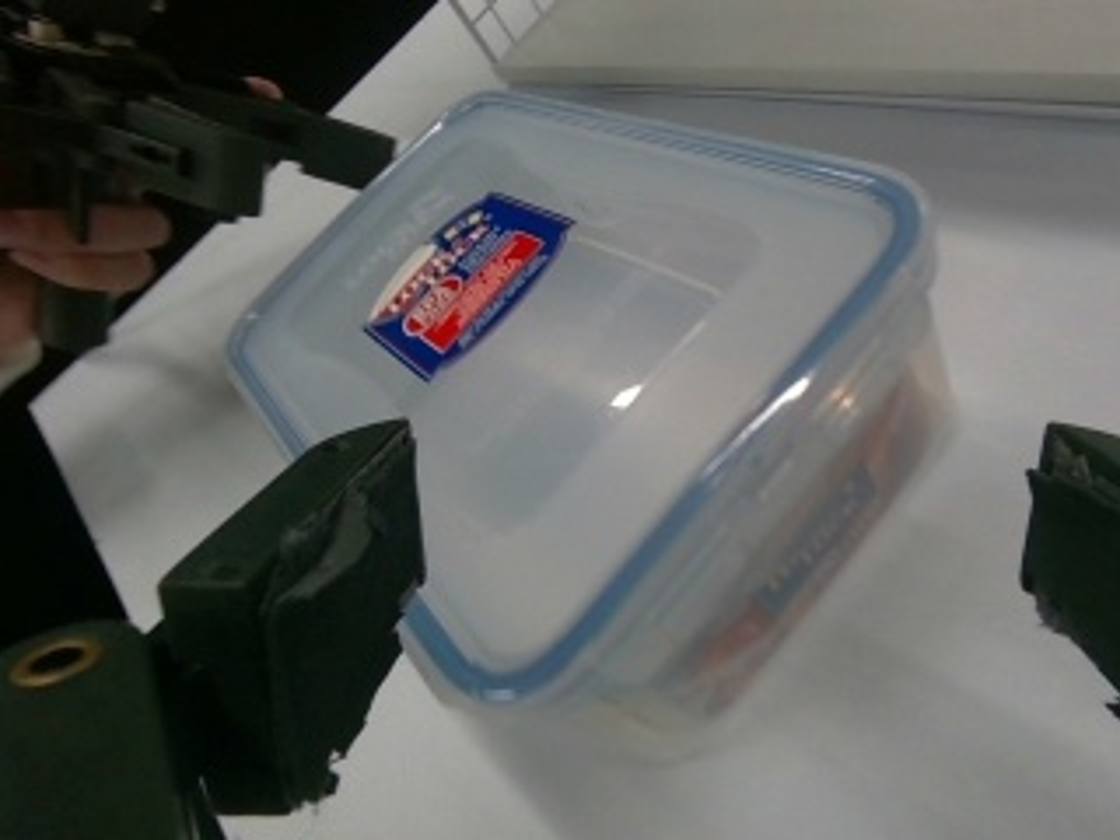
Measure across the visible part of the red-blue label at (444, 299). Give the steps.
Real size ≈ 5.2 cm
Endpoints: (392, 352), (538, 206)
Size in the image = sqrt((538 - 392)^2 + (352 - 206)^2) = 206 px
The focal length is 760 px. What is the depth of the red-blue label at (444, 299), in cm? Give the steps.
Distance = focal length * real size / size in the image = 760 * 5.2 / 206 = 19.2 cm
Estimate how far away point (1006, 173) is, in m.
0.22
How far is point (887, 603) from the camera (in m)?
0.17
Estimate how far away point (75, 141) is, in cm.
21.9
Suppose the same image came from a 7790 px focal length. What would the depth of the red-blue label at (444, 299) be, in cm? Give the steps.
Distance = focal length * real size / size in the image = 7790 * 5.2 / 206 = 196.6 cm
